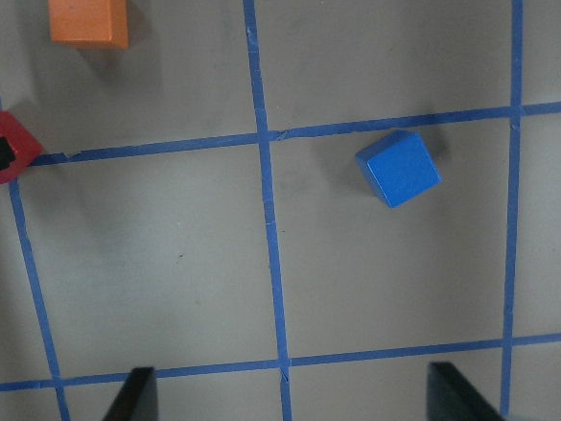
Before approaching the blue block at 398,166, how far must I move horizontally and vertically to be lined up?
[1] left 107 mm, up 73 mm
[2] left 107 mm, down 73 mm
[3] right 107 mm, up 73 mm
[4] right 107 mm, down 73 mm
[3]
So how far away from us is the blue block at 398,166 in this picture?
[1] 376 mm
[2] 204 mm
[1]
